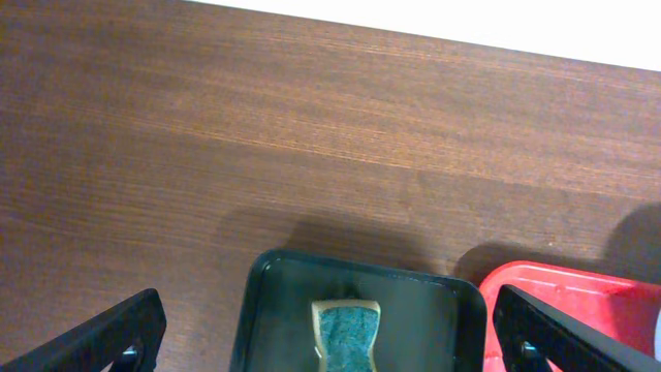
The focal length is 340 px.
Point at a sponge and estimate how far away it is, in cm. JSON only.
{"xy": [345, 318], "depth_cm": 26.9}
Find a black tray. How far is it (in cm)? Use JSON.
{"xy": [432, 327], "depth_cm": 29.2}
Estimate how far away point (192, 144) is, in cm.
32.2
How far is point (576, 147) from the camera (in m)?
0.341
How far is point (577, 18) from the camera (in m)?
0.307
